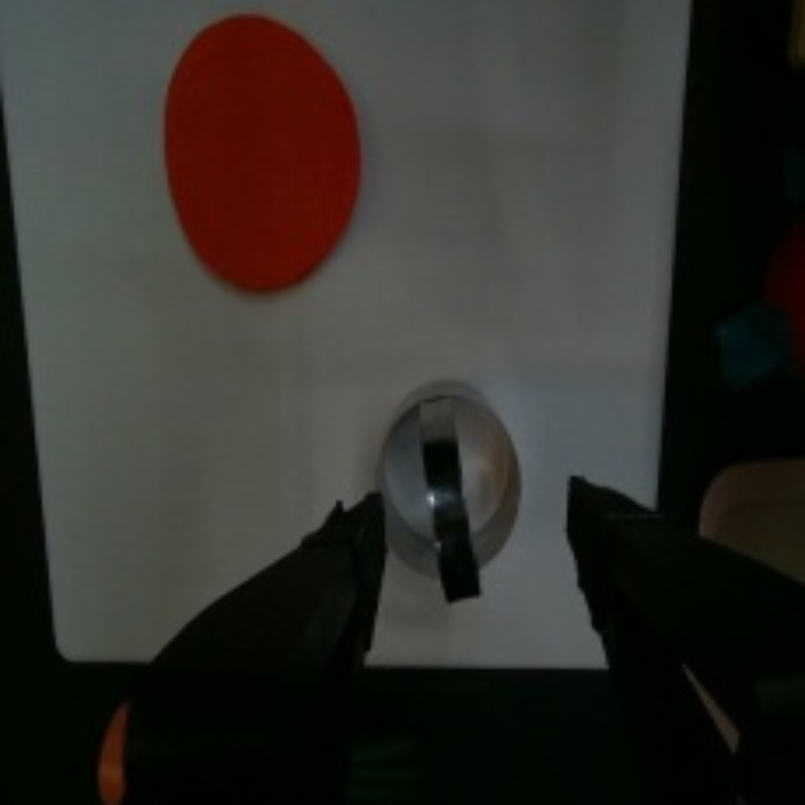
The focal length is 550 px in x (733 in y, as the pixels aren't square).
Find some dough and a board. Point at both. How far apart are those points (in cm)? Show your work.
Dough: pixel (264, 152), depth ≈ 21.8 cm
Board: pixel (526, 211), depth ≈ 22.8 cm
Difference across the image ≈ 10.7 cm
Depth difference = 22.8 - 21.8 = 1.0 cm
Straight-line distance = sqrt(difference across the image^2 + depth difference^2) = sqrt(10.7^2 + 1.0^2) = 10.7 cm
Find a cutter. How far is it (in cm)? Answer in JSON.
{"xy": [449, 484], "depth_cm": 18.2}
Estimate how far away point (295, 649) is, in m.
0.080
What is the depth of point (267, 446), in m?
0.240
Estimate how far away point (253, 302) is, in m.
0.231
